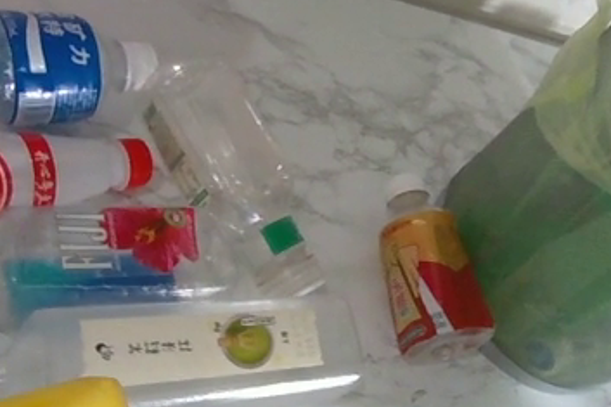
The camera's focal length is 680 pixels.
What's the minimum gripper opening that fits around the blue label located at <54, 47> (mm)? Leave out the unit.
46
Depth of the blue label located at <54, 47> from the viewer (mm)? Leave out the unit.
369
